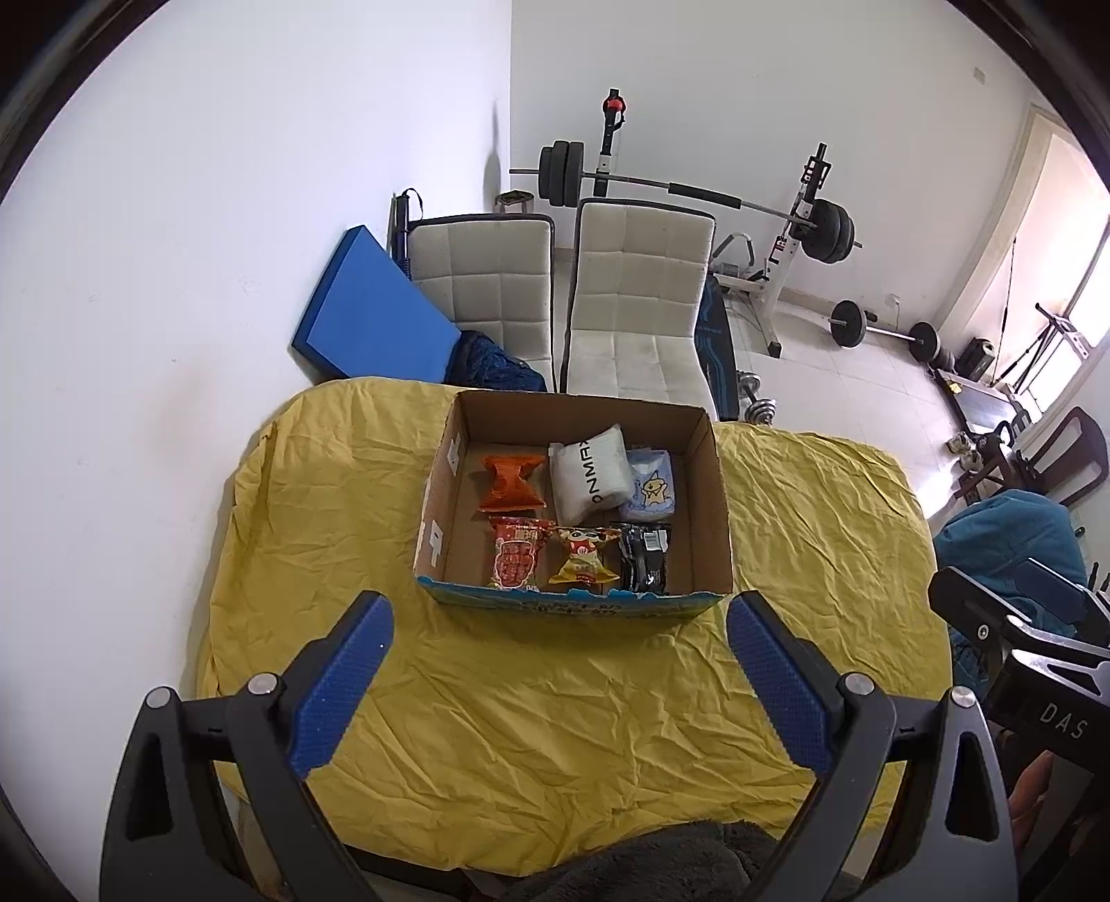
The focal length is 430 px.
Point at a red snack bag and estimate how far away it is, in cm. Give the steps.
Pixel: (510, 492)
Edges: (511, 455), (511, 510)
Size in the image = 510 − 455 = 55 px
Physical size ≈ 6.8 cm
Distance from the camera = focal length × physical size ÷ size in the image = 430 × 6.8 ÷ 55 = 53.2 cm
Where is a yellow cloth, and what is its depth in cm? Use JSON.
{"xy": [510, 744], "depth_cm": 36.5}
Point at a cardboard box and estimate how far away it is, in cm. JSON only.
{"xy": [452, 565], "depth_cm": 48.0}
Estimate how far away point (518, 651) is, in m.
0.424
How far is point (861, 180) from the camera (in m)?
1.244
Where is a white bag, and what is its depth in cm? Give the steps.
Pixel: (591, 474)
Edges: (553, 486), (629, 466)
Size in the image = √((629 − 553)² + (486 − 466)²) = 79 px
Physical size ≈ 9.7 cm
Distance from the camera = focal length × physical size ÷ size in the image = 430 × 9.7 ÷ 79 = 52.8 cm
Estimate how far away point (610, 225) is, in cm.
93.0
